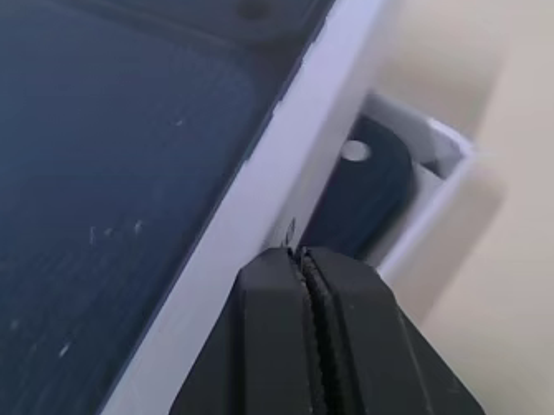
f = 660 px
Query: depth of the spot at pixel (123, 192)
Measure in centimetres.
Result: 9.9 cm.
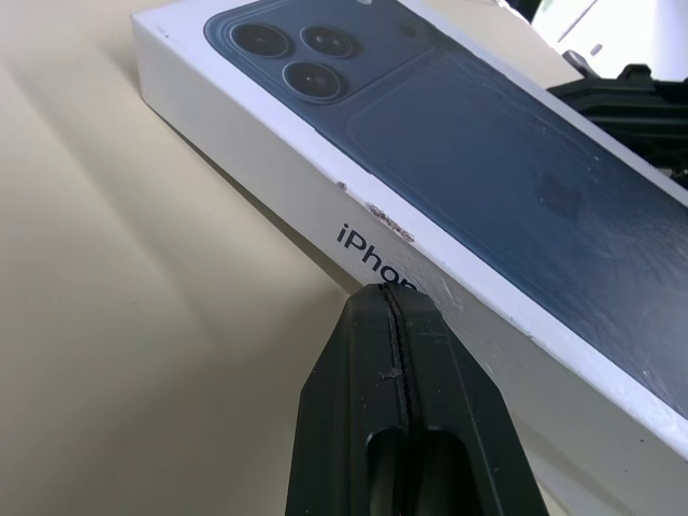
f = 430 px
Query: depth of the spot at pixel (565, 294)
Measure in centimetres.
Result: 9.3 cm.
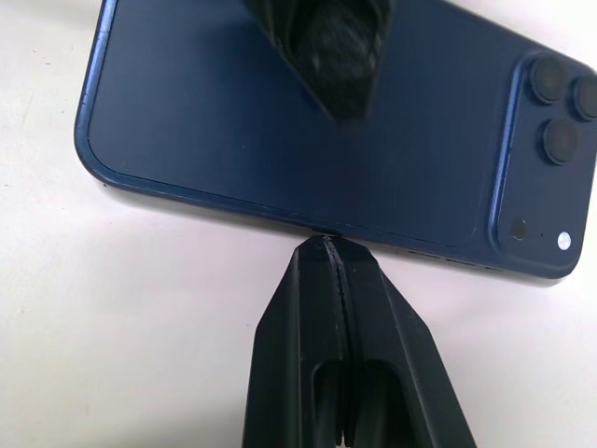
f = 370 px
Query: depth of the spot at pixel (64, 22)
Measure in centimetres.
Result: 9.7 cm.
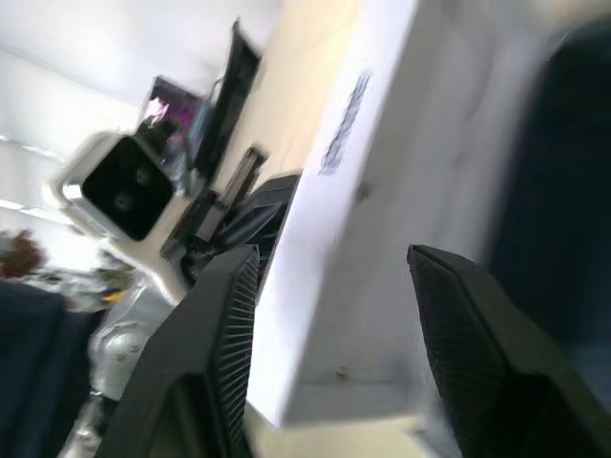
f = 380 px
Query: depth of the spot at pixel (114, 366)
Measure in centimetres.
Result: 26.7 cm.
